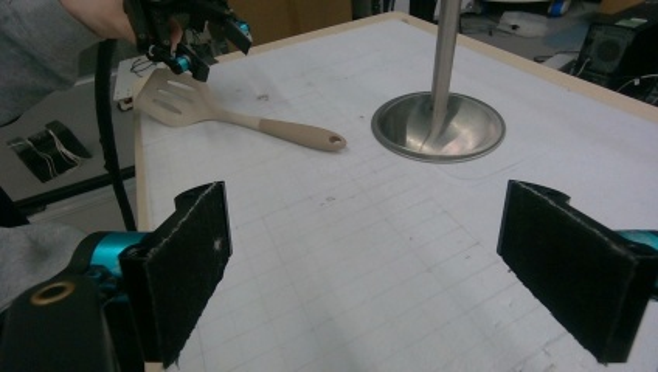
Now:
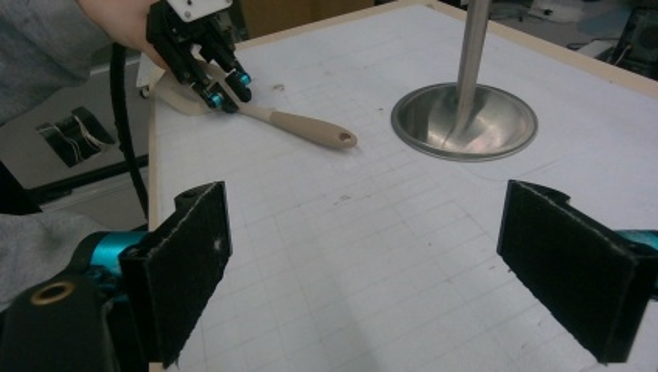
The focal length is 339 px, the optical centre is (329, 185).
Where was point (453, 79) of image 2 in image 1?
[428, 88]
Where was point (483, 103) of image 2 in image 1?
[456, 109]
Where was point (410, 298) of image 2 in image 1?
[394, 287]
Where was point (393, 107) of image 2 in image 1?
[373, 115]
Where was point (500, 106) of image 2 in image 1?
[472, 112]
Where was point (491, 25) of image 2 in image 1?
[461, 38]
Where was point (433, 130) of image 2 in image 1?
[411, 135]
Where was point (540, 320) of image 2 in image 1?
[511, 301]
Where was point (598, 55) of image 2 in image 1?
[561, 67]
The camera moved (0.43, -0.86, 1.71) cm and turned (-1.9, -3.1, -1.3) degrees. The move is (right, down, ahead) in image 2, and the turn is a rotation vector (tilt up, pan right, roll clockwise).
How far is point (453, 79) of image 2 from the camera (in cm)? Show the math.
In image 1: (428, 88)
Lens distortion: small
Without the rotation = (428, 88) rotated by (1.9, 3.1, 1.3) degrees = (452, 76)
Shift in y = 76 - 79 = -3 px, too small to triangulate
Depth by eye ≈ 42.1 cm
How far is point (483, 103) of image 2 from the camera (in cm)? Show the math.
In image 1: (456, 109)
Lens distortion: small
Without the rotation = (456, 109) rotated by (1.9, 3.1, 1.3) degrees = (480, 98)
Shift in y = 98 - 103 = -5 px, too small to triangulate
Depth by eye ≈ 36.5 cm
